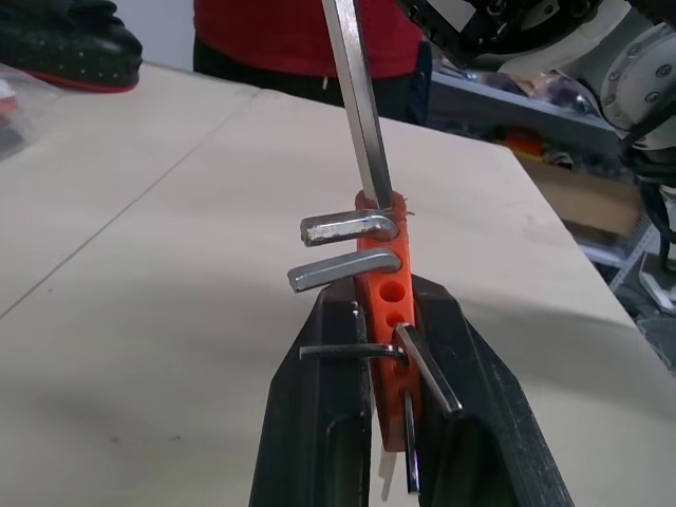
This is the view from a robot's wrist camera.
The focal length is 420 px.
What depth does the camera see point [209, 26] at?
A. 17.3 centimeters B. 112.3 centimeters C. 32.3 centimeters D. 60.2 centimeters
D

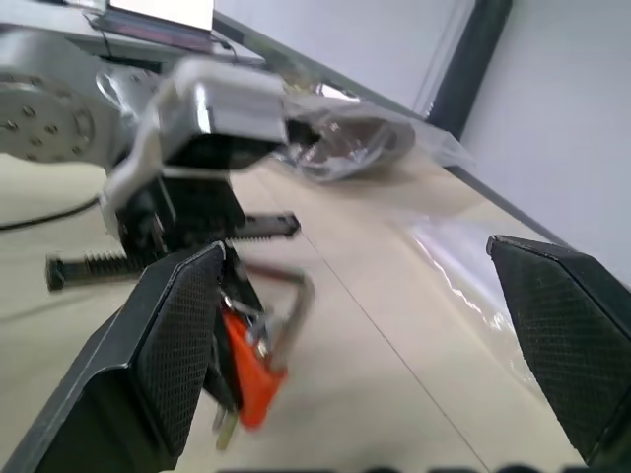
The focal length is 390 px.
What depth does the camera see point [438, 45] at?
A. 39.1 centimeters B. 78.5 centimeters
B

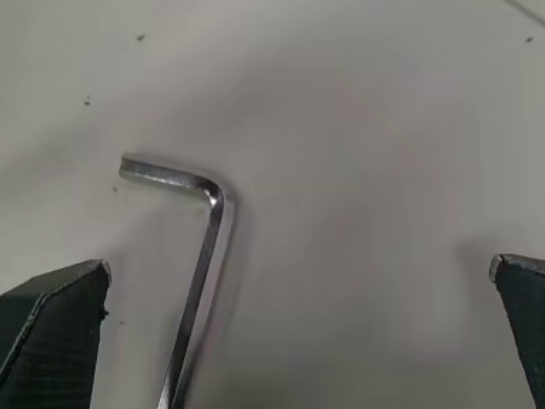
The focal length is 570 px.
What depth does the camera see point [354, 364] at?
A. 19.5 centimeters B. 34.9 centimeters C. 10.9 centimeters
C

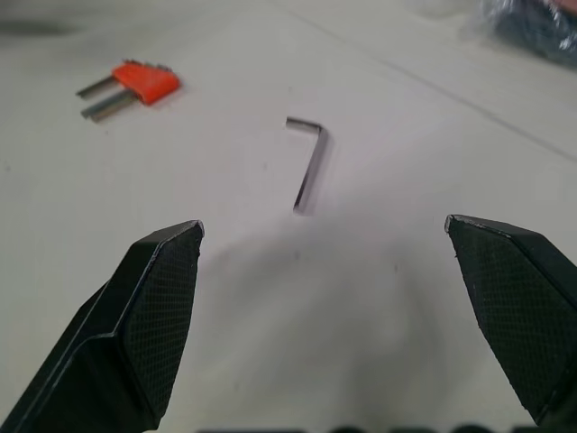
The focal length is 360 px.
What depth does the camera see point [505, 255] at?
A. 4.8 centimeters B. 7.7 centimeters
B

